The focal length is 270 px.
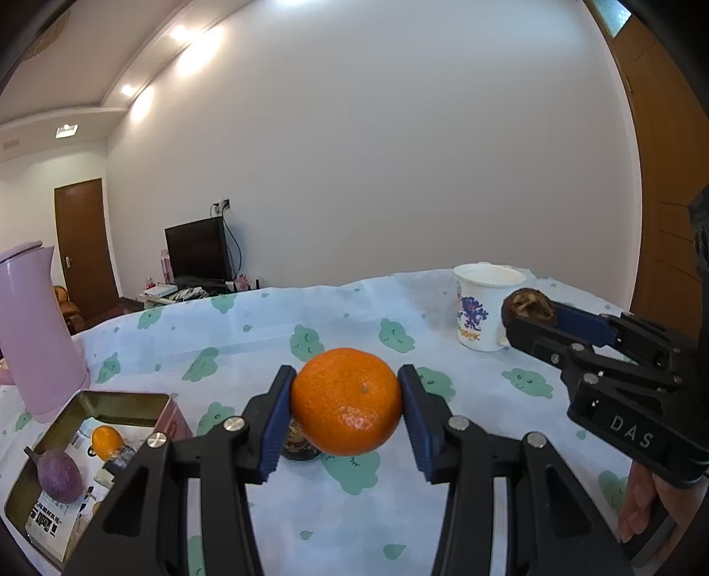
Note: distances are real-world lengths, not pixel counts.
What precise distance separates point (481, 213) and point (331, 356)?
1205 millimetres

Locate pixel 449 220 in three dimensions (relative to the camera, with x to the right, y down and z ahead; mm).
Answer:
(466, -376, 1135)

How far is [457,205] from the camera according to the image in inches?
43.12

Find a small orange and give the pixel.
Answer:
(107, 442)

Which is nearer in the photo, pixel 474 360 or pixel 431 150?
pixel 474 360

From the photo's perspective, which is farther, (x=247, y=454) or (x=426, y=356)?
(x=426, y=356)

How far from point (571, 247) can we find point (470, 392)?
1169 mm

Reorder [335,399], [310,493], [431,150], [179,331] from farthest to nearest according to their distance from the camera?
[431,150] → [179,331] → [310,493] → [335,399]

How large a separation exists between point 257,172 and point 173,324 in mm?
1425

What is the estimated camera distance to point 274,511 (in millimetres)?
140

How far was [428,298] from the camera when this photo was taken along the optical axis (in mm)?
407

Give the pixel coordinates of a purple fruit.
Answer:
(60, 475)

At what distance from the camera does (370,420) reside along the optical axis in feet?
0.297

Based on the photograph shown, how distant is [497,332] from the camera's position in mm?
299

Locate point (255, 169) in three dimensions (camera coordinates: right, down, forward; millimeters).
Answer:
(-564, -824, 1457)

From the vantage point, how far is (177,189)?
1.817 metres

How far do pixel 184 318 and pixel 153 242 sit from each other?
8.568ft

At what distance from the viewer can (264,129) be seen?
134.0 cm

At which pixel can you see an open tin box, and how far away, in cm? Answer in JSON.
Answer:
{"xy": [129, 401], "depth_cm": 18.9}

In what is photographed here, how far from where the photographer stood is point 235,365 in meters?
0.318

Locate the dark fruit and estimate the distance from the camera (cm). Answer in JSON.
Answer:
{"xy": [528, 306], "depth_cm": 13.3}
